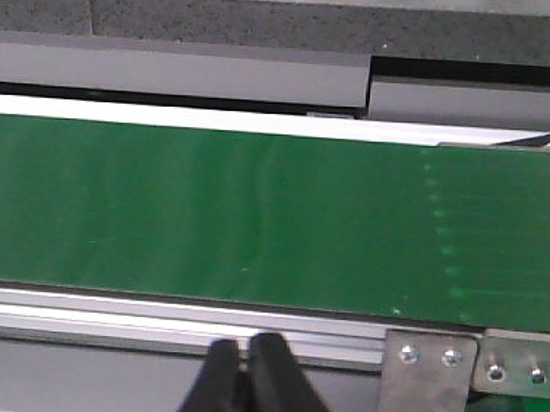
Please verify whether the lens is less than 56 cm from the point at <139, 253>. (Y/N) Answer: Y
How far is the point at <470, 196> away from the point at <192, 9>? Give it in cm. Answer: I'd say 28.6 cm.
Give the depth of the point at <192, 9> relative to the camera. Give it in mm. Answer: The point at <192, 9> sits about 547 mm away.
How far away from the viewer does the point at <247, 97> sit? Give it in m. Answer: I'd say 0.599 m.
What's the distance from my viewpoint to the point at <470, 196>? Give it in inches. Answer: 14.1 in.
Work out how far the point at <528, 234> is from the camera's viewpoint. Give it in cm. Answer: Looks like 33.3 cm.
